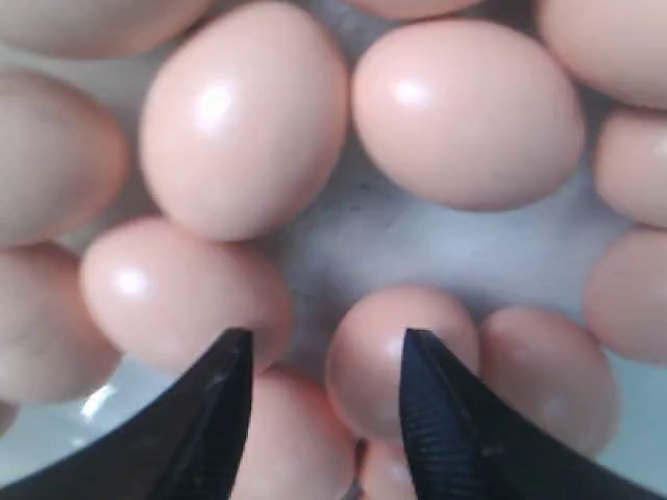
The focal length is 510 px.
The real-world width of the brown egg at pixel (x=469, y=114) is close to 1.8 in.
Along the camera's viewing axis, the brown egg at pixel (x=469, y=114) is 3.9 in out.
